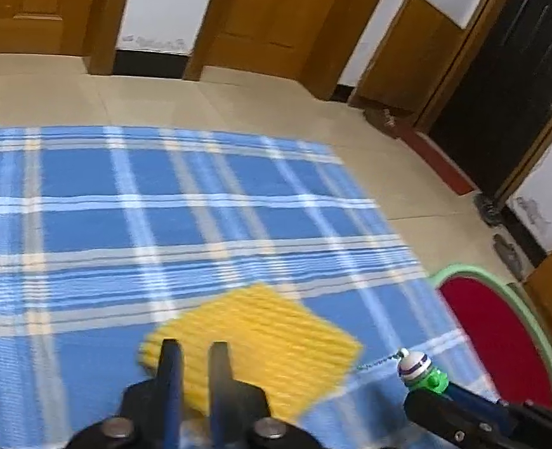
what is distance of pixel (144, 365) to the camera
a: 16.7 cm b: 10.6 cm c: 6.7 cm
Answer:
a
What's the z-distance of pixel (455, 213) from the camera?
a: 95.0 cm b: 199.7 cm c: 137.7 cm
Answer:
b
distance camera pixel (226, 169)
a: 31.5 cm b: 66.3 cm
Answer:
a
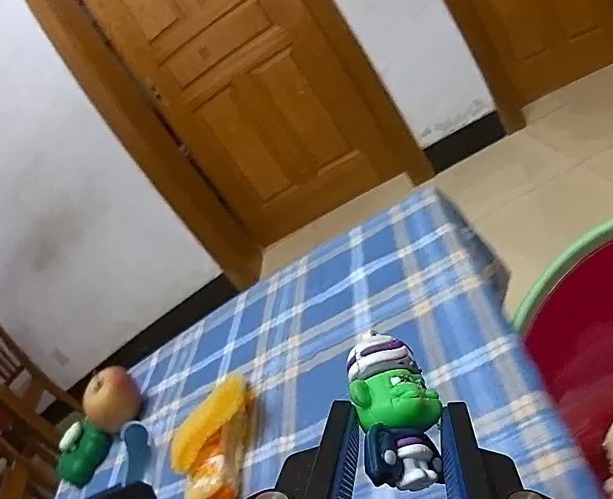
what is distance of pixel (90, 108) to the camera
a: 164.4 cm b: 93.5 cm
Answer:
a
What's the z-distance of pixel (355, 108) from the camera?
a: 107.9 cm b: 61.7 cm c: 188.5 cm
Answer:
c
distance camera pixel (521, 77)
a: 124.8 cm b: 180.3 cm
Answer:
b
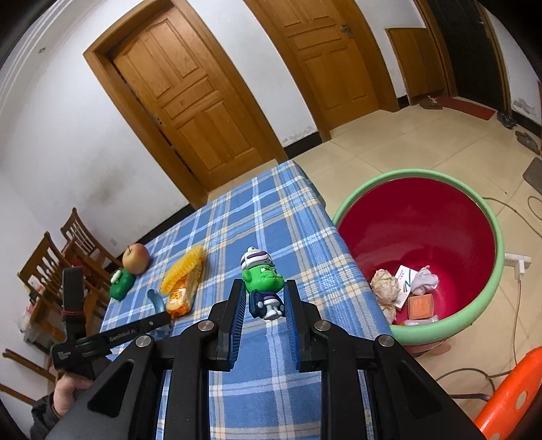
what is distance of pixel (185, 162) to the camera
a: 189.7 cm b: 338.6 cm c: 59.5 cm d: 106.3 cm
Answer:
a
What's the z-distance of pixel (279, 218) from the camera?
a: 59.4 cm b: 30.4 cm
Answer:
b
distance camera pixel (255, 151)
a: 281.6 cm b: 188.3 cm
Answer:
b
